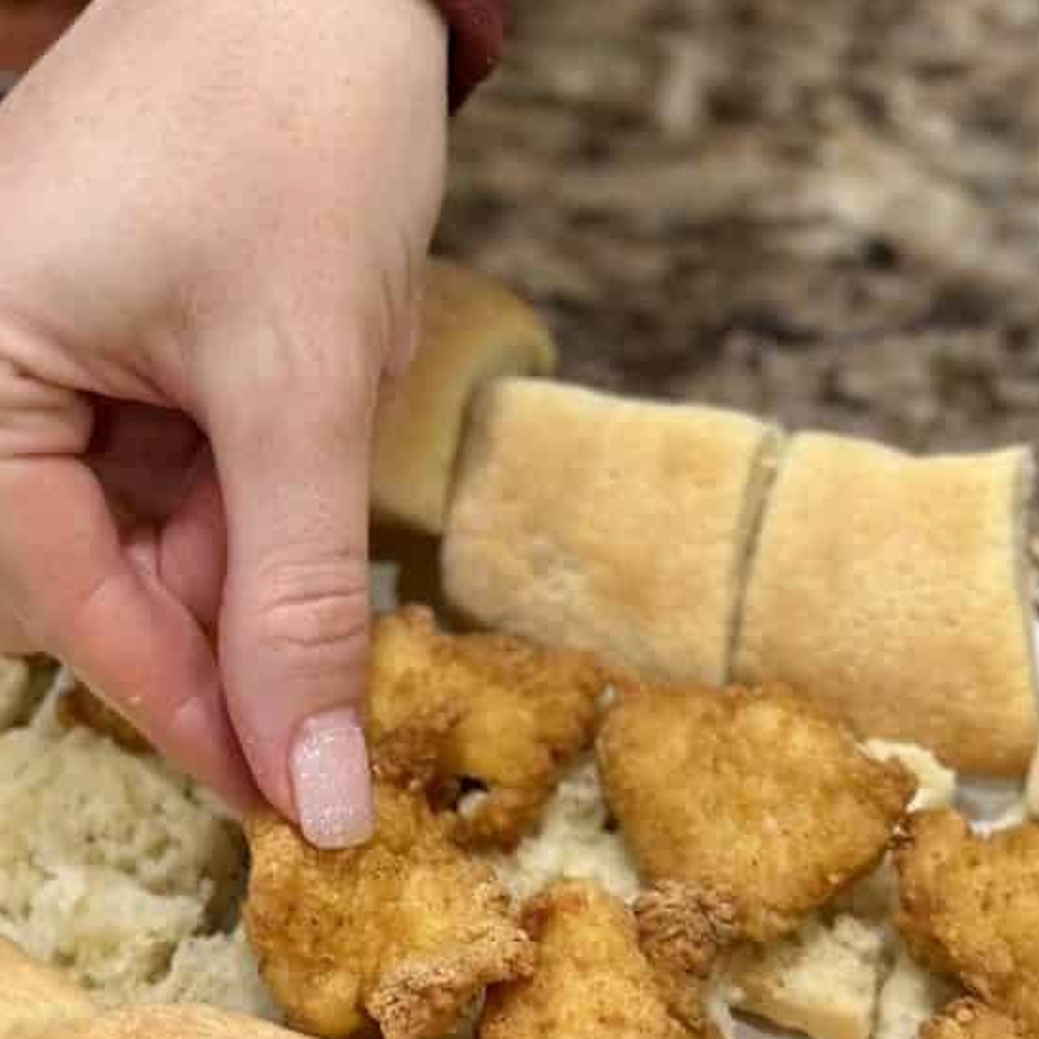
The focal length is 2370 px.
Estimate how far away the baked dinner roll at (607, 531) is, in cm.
38.0
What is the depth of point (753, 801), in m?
0.343
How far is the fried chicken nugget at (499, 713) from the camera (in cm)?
35.9
